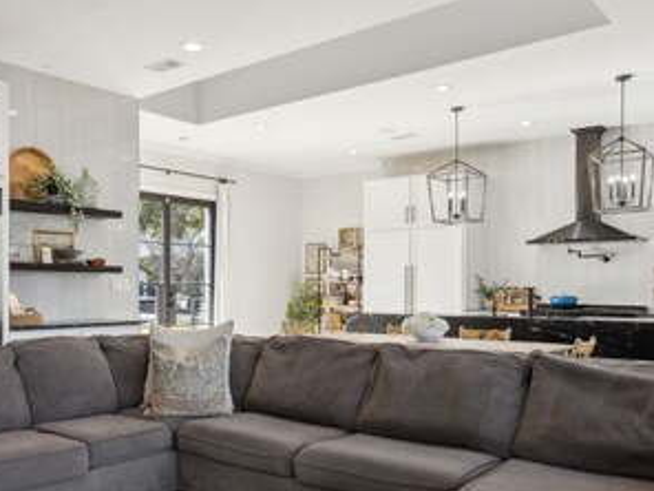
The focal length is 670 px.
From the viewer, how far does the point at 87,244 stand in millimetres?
5523

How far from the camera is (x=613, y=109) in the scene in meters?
7.06

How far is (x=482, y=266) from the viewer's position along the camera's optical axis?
27.6 feet

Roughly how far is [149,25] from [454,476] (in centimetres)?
341

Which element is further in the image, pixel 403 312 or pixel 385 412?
pixel 403 312

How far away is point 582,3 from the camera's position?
4.88m

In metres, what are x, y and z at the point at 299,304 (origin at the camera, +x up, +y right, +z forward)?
(-0.86, -0.44, 9.68)

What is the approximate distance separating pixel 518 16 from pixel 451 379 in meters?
3.10

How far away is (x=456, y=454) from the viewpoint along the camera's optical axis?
2914 millimetres

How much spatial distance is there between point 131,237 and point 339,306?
4.20 metres

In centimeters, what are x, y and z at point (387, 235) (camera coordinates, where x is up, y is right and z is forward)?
(10, 71, 857)

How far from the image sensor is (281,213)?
392 inches

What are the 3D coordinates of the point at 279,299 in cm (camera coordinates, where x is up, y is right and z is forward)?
(-80, -73, 978)

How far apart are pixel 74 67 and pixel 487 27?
3136 mm

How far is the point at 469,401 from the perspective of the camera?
308cm

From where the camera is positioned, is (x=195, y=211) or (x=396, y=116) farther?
(x=195, y=211)

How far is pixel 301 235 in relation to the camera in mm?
10277

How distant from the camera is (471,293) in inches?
325

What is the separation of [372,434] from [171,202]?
579 cm

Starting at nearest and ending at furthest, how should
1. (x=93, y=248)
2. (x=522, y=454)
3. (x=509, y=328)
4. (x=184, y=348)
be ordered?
(x=522, y=454) < (x=184, y=348) < (x=93, y=248) < (x=509, y=328)

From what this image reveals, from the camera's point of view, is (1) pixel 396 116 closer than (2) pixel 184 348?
No

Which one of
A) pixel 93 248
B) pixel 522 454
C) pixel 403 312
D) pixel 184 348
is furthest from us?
pixel 403 312

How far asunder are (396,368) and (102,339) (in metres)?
1.73
